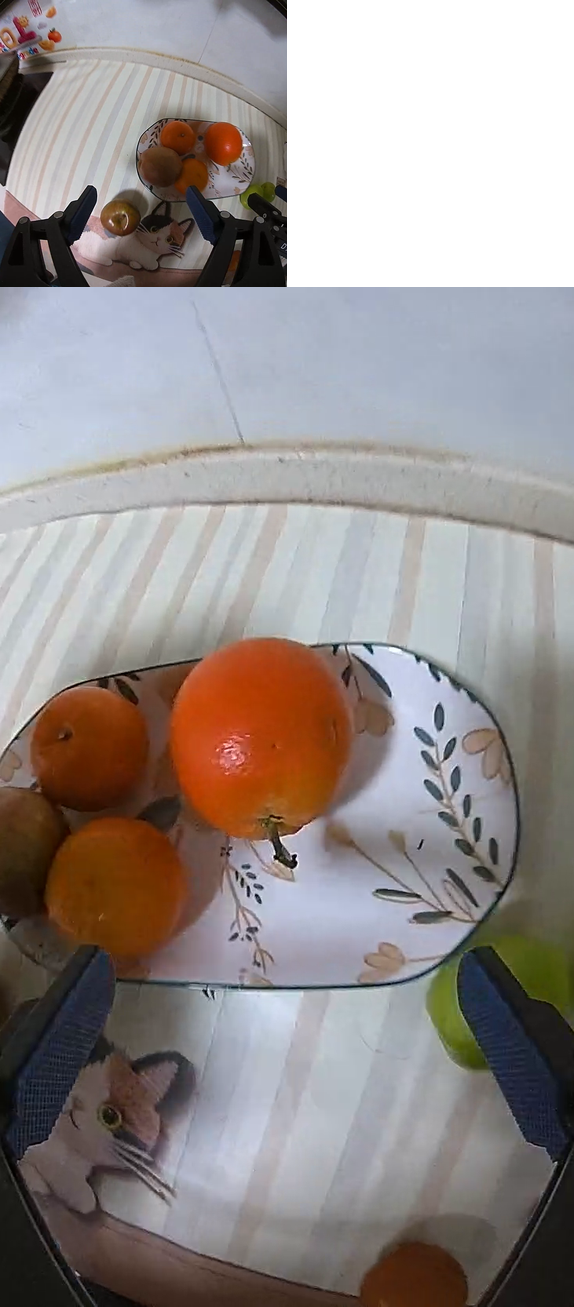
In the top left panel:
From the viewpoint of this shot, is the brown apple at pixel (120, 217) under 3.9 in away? no
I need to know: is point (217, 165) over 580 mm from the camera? no
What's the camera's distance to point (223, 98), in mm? That's 316 mm.
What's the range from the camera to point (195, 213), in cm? Somewhere near 8.8 cm.
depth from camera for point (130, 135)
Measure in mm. Point (130, 135) sits about 274 mm away.
